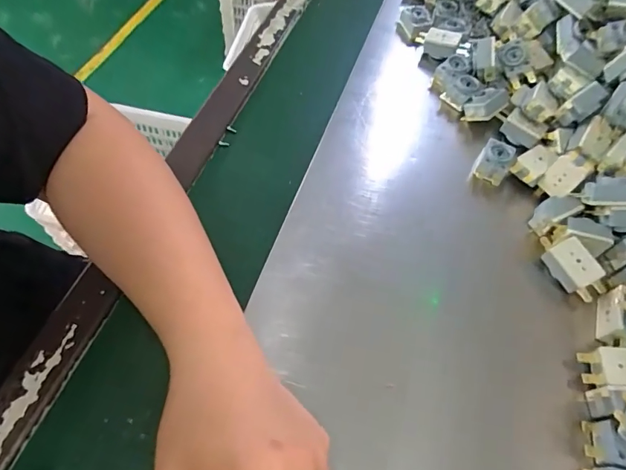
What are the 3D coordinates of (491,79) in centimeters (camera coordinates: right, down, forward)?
(19.2, -16.7, 46.1)

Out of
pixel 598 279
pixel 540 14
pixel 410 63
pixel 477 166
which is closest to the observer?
pixel 598 279

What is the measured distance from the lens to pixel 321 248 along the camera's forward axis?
0.356 m

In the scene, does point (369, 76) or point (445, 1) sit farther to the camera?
point (445, 1)

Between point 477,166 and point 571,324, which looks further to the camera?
point 477,166

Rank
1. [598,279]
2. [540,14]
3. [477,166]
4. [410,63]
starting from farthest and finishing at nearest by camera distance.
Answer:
1. [410,63]
2. [540,14]
3. [477,166]
4. [598,279]

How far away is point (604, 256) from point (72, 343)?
1.433 ft

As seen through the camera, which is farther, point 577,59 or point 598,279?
point 577,59

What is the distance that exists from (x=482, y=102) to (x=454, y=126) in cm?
3.4

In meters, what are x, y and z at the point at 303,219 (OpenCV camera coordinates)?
(-0.008, -0.014, 0.385)

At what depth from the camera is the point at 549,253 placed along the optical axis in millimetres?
346

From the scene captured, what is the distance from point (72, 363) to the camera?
1.027 feet

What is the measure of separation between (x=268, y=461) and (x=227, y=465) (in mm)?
19

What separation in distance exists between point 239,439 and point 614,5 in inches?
20.45

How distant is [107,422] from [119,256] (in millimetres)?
114

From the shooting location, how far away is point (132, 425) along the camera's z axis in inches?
11.60

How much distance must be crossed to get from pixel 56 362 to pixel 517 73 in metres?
0.498

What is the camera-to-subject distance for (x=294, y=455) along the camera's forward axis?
0.685 ft

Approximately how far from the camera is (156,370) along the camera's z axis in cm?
31.3

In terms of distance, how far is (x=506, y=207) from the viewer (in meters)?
0.405

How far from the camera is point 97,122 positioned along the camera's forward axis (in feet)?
1.079

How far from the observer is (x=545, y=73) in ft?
1.543

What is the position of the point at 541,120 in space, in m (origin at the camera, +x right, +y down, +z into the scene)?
(0.221, -0.110, 0.415)
